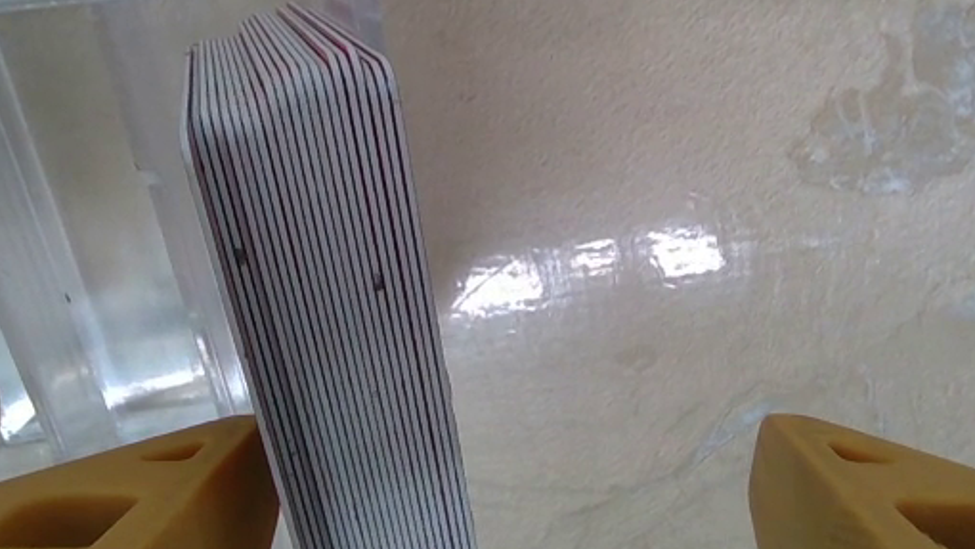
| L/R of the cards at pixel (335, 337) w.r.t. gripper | left |
